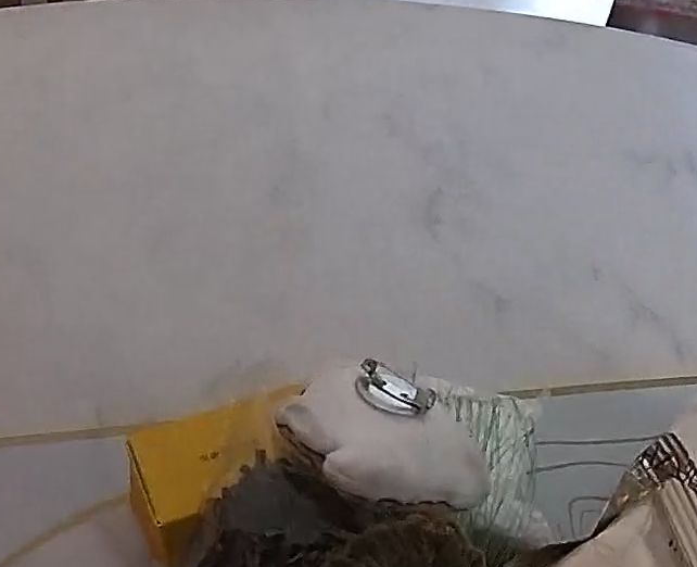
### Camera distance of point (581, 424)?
27.6 cm

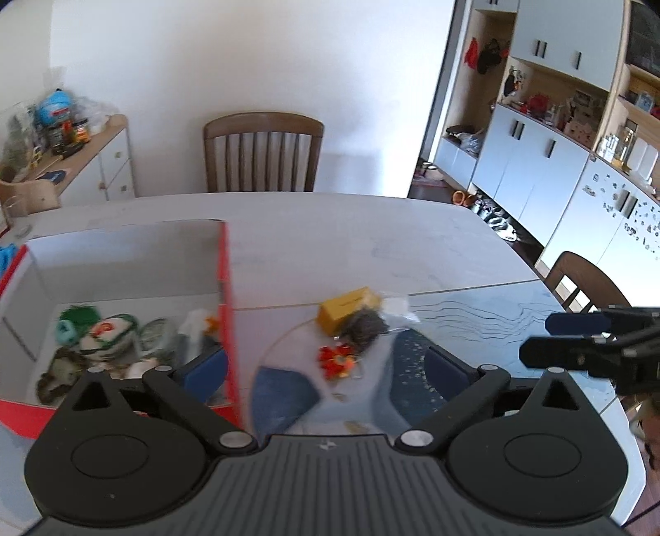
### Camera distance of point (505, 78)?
189.8 cm

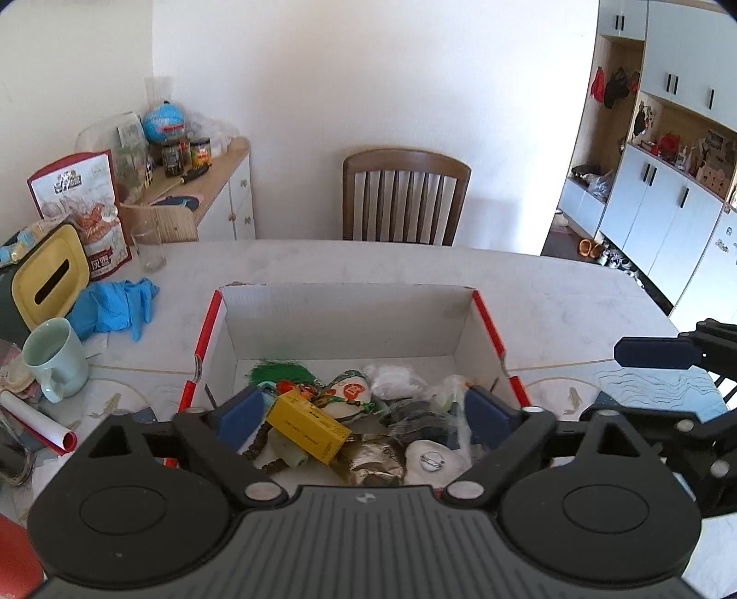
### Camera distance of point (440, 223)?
128.7 cm

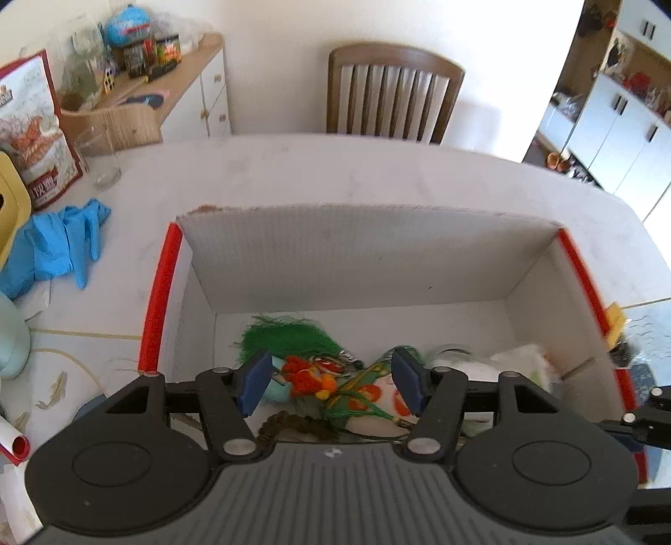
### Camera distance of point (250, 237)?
18.9 cm

